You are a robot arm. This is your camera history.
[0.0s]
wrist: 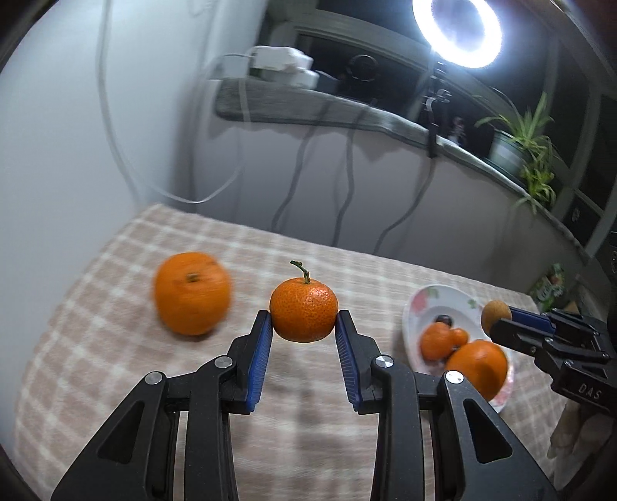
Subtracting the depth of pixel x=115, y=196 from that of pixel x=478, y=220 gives 23 centimetres.
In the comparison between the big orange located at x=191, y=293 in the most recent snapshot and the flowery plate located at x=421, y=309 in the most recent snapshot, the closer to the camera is the big orange.
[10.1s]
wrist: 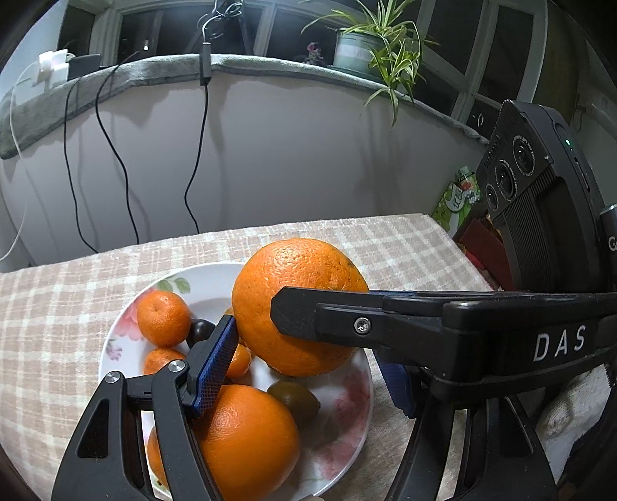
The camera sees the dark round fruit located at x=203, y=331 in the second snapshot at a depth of 14 centimetres.
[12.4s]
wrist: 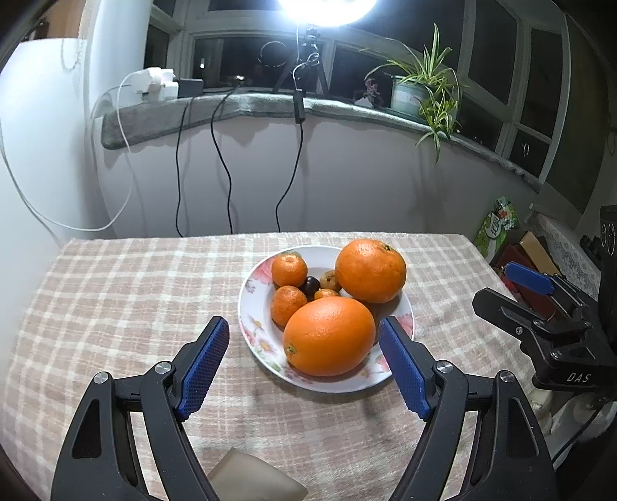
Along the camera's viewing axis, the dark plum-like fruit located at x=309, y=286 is 25 centimetres out.
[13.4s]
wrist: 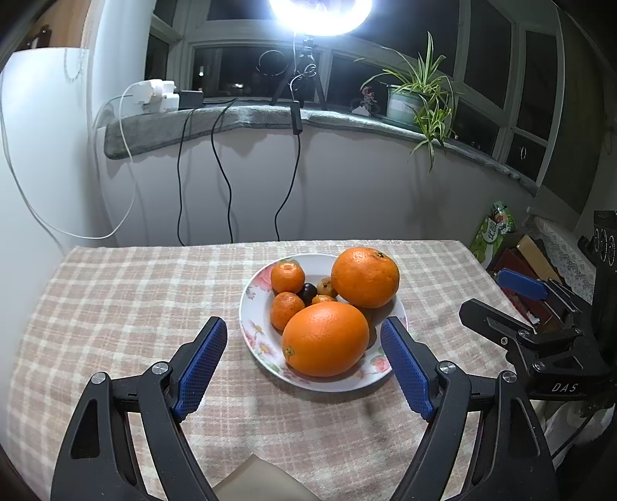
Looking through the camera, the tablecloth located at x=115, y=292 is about 24 centimetres away.
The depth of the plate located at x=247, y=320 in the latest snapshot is 21 centimetres.
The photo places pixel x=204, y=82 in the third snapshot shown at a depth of 86 centimetres.
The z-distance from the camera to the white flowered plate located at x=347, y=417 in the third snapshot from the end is 12 centimetres.
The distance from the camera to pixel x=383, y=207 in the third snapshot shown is 58 centimetres.
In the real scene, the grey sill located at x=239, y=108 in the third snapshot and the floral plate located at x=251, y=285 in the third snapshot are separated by 32 centimetres, point to point.
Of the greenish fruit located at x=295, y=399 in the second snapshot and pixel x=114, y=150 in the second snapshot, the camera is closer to the greenish fruit located at x=295, y=399 in the second snapshot.
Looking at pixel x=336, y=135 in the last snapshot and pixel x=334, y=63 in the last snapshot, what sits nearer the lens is pixel x=336, y=135 in the last snapshot.
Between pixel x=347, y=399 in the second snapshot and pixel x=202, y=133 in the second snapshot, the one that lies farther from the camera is pixel x=202, y=133 in the second snapshot.
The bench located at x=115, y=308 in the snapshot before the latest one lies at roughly 21 centimetres from the camera.
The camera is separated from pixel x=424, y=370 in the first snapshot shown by 19 centimetres.
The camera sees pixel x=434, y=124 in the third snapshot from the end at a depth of 46 centimetres.
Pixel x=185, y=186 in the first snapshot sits 44 centimetres from the camera.
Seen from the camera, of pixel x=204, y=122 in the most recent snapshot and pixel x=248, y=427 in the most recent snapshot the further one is pixel x=204, y=122 in the most recent snapshot.
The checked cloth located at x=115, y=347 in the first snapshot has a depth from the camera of 15 centimetres.
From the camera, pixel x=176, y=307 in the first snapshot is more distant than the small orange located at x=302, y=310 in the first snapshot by 5 centimetres.
